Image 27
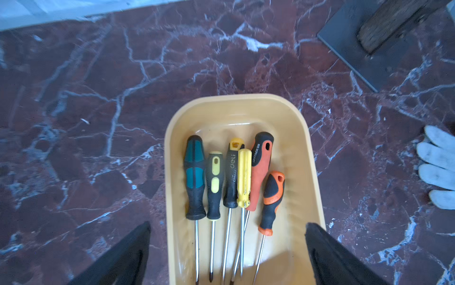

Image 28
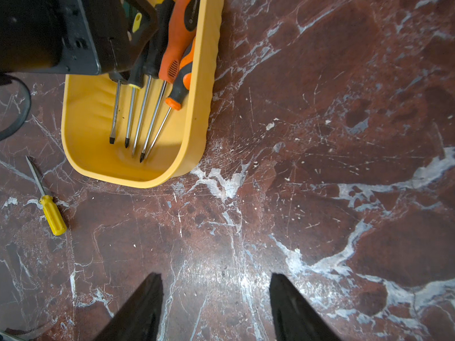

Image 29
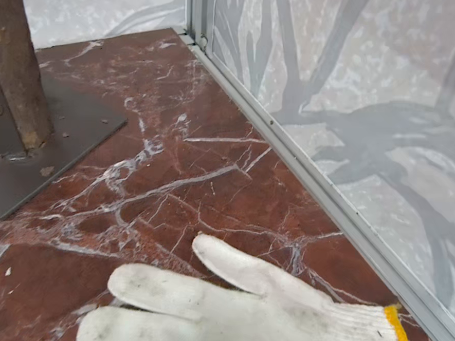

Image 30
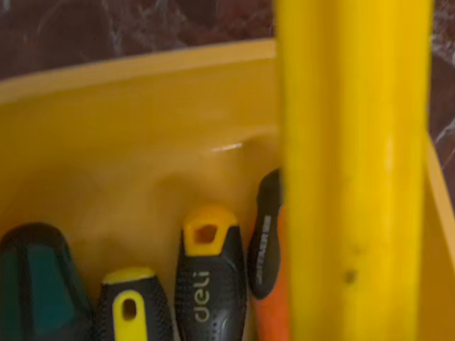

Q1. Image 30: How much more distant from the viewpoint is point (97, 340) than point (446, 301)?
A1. By about 24 mm.

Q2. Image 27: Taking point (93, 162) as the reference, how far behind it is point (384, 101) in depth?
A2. Around 63 mm, I think.

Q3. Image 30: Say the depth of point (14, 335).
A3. Around 172 mm.

